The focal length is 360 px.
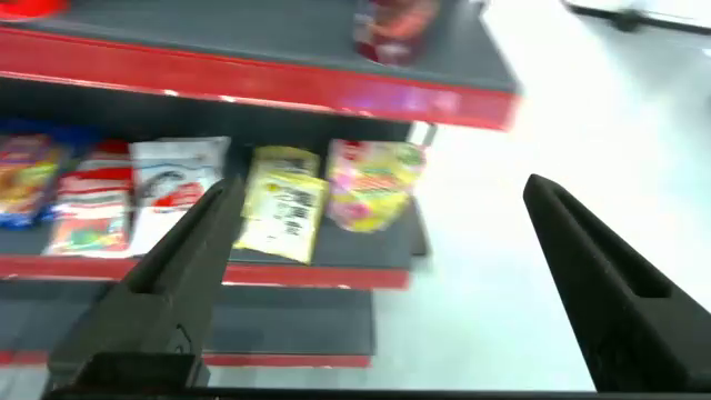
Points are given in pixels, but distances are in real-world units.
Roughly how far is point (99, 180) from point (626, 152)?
2289 mm

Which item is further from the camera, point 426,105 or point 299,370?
point 299,370

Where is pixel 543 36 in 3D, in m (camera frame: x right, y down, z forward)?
(1.263, -1.099, 2.473)

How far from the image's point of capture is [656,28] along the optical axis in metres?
2.934

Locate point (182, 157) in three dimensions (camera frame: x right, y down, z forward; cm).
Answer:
(-33.5, -8.2, 71.1)

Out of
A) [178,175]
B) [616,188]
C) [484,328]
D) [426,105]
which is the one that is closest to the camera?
[426,105]

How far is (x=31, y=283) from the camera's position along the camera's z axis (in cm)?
95.4

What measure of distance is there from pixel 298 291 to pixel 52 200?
62.9 cm

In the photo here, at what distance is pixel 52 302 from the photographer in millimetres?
938

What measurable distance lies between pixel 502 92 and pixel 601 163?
184.7 centimetres

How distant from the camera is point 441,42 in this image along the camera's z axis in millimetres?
396

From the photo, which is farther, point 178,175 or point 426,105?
point 178,175

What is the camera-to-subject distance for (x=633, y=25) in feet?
9.382

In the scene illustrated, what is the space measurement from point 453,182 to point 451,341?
0.661 metres

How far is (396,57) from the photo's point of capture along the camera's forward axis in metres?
0.341

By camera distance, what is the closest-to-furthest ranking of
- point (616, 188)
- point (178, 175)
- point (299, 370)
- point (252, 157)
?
point (178, 175)
point (252, 157)
point (299, 370)
point (616, 188)

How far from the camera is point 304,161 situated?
2.645 feet

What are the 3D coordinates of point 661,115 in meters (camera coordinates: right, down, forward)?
(1.840, -0.509, 2.222)

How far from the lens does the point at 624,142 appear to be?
1990mm

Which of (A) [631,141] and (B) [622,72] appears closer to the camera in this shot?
(A) [631,141]

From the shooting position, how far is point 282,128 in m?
0.815

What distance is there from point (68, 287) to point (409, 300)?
38.20 inches

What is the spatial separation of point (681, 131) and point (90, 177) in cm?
285.3
